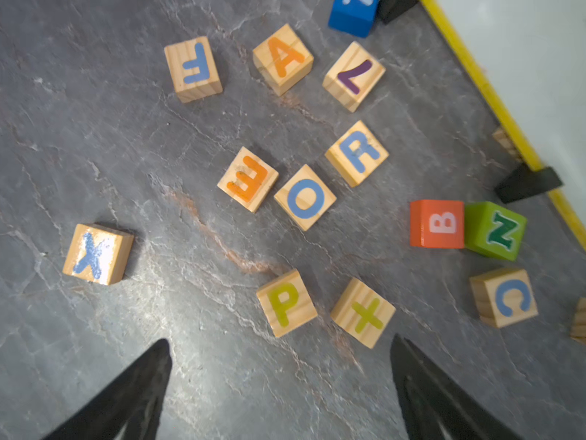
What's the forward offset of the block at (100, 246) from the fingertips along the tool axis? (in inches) about 2.5 inches
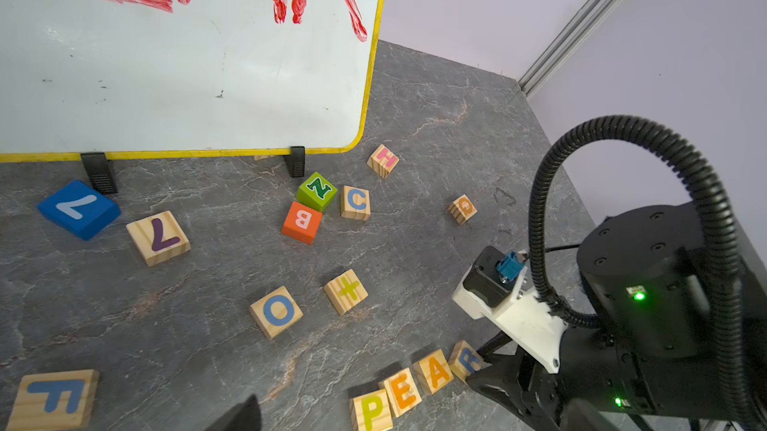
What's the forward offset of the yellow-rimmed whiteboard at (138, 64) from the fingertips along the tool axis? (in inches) about 7.5 inches
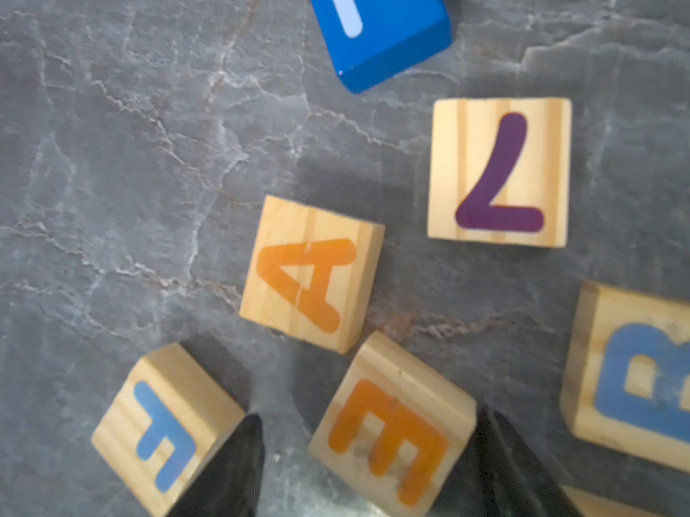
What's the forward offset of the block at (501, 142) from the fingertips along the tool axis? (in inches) about 0.8 inches
